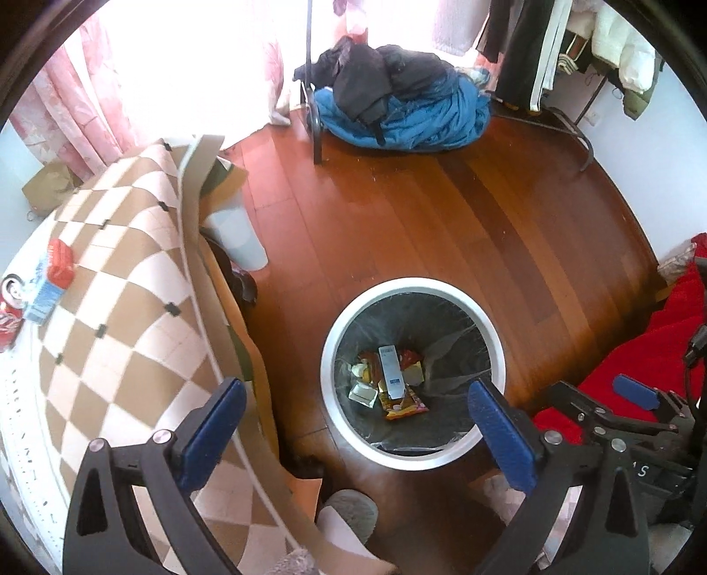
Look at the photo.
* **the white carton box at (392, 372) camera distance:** 49.9 cm.
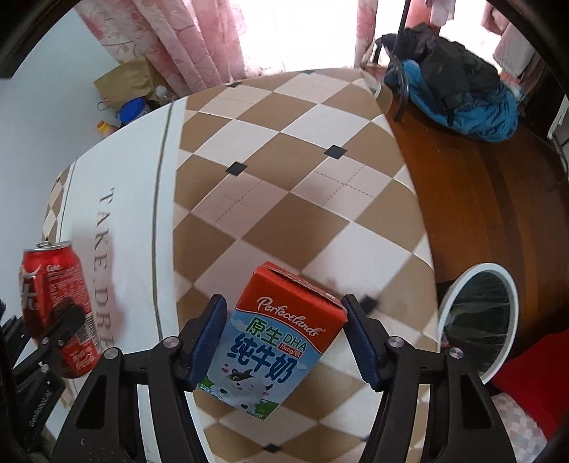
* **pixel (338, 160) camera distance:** 15.5 cm.
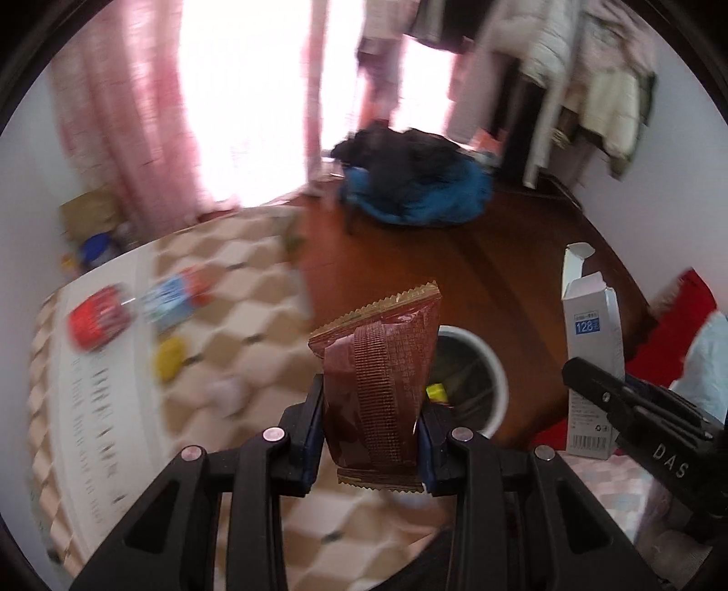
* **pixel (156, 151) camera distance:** 56.9 cm.
